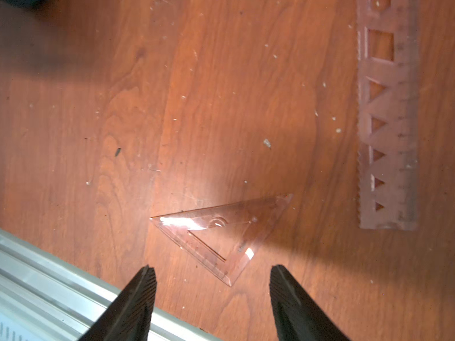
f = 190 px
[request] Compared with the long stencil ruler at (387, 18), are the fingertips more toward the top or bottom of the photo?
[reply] The fingertips are closer to the bottom edge than the long stencil ruler at (387, 18).
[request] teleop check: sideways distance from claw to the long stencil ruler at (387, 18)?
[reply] Estimate: 4.2 inches to the right.
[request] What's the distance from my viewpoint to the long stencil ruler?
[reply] The long stencil ruler sits about 4.7 inches away.
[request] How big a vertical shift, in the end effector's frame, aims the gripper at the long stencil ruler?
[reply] You need 4.4 inches up.
